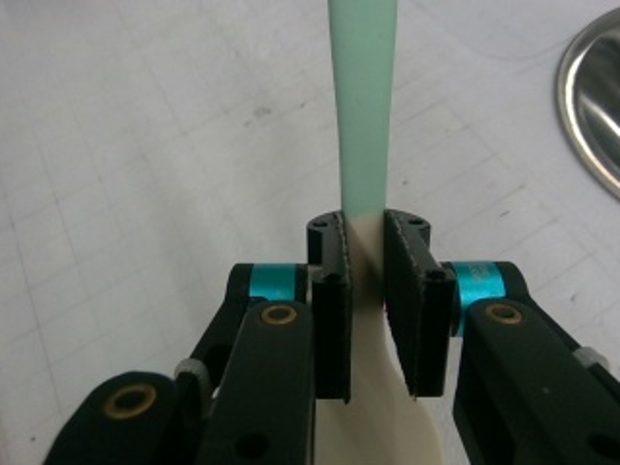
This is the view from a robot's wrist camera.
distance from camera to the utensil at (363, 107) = 3.4in
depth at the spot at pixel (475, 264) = 3.1in
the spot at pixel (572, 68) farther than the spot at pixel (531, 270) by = 1.4in
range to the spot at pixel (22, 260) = 7.9in
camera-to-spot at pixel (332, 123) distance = 8.2in
